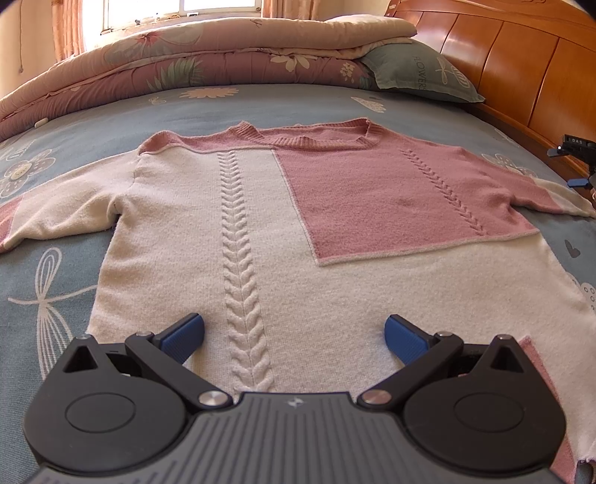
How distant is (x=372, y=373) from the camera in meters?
0.131

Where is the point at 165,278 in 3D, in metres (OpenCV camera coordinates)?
(-0.085, 0.018, 0.167)

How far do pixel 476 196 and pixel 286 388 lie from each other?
30.7 centimetres

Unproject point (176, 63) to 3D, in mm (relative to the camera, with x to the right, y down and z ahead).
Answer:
(-350, -556, 625)

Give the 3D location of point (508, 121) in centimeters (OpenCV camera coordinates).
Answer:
(70.5, -43.0, 63.7)

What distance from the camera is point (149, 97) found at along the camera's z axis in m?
0.601

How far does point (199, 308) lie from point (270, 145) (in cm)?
24.7

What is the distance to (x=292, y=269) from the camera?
184 mm

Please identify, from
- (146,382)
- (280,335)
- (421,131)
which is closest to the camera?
(146,382)

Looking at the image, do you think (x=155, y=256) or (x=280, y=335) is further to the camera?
(x=155, y=256)

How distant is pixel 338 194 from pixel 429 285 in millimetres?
126

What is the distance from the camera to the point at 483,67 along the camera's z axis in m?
0.676

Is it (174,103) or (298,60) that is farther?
(298,60)

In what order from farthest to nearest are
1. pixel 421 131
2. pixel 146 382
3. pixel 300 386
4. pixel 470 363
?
pixel 421 131
pixel 300 386
pixel 470 363
pixel 146 382

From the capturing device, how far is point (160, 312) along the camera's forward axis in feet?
0.488

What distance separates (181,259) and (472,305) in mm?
210

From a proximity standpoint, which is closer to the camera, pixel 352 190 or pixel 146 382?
pixel 146 382

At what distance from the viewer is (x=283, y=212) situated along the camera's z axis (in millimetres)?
234

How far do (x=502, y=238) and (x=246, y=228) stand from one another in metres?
0.252

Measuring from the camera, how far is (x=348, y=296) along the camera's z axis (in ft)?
0.556

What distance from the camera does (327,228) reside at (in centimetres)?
22.0

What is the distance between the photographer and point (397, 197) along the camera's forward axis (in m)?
0.263

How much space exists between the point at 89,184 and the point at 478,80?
1174 mm
